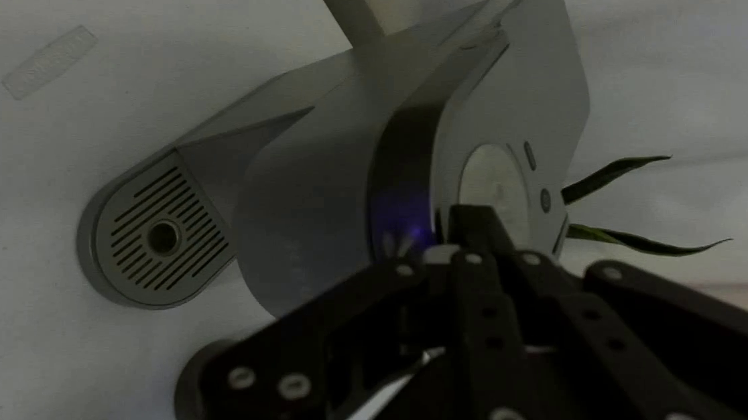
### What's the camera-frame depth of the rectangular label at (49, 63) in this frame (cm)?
It's about 35.4 centimetres away.

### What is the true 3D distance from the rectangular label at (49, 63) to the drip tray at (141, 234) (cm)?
Around 13.8 centimetres, point to point.

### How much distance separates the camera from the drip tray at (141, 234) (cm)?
It's roughly 37.3 centimetres from the lens.

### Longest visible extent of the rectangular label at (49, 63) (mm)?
Estimated 74 millimetres.

